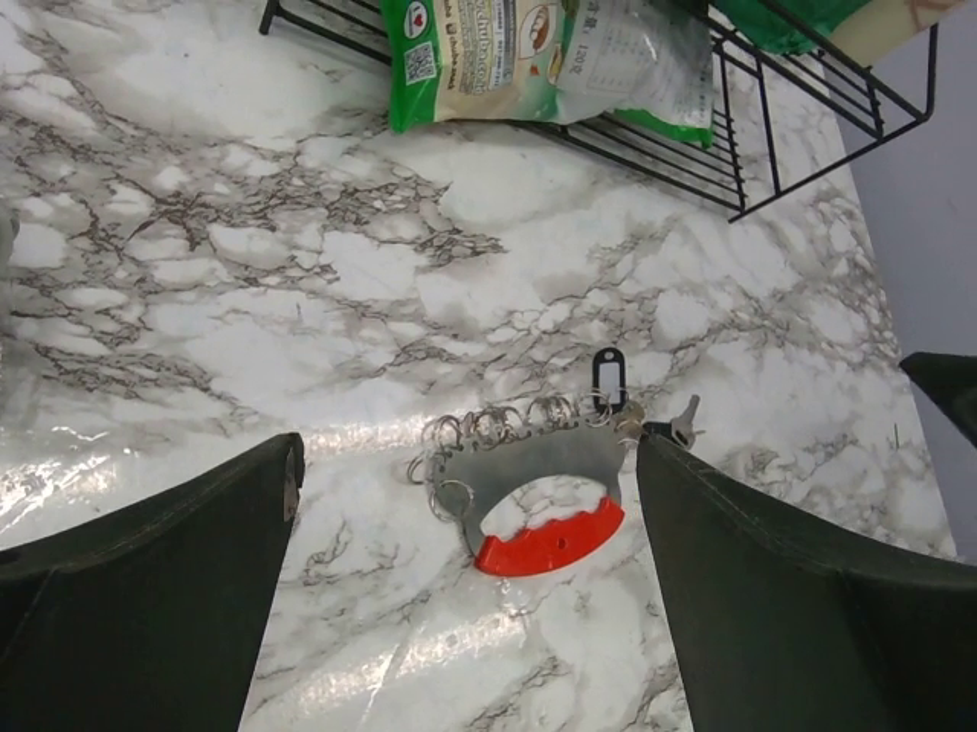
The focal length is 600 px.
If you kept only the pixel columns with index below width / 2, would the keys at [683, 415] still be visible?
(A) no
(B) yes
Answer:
A
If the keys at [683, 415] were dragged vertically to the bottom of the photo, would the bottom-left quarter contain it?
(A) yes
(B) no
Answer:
B
